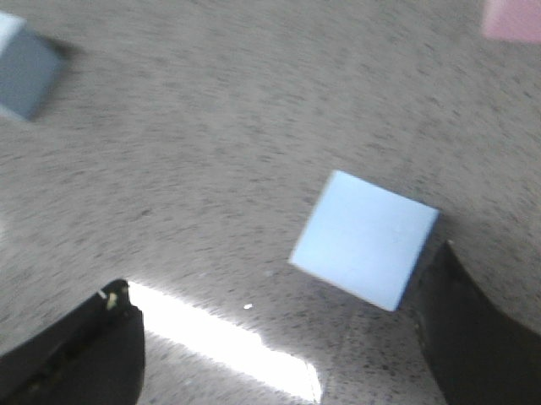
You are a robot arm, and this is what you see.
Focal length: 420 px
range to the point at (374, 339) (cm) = 27
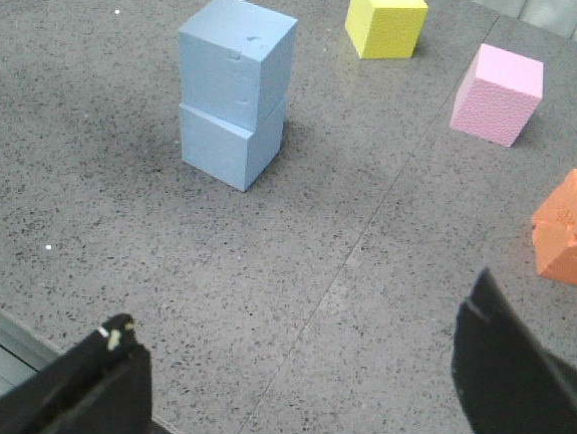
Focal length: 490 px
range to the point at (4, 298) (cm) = 31
